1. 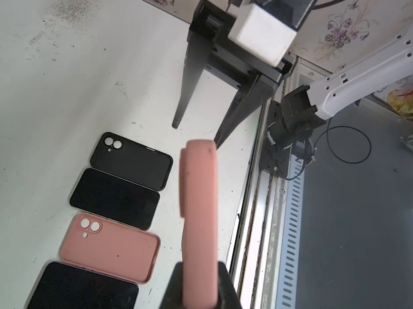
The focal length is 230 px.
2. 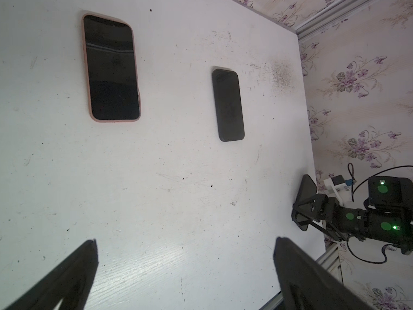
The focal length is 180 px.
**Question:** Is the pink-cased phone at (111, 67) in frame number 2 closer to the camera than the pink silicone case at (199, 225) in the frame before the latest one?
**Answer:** no

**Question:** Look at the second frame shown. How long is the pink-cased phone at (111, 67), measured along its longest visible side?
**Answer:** about 149 millimetres

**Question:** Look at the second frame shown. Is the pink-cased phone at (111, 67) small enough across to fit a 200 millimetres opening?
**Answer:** yes

